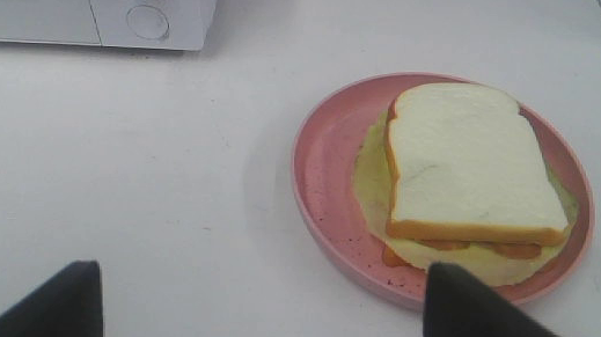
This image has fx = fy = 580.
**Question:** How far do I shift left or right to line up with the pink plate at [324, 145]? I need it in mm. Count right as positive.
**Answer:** 54

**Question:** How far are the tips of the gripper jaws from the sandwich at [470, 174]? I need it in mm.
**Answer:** 298

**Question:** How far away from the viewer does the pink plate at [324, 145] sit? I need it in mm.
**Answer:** 458

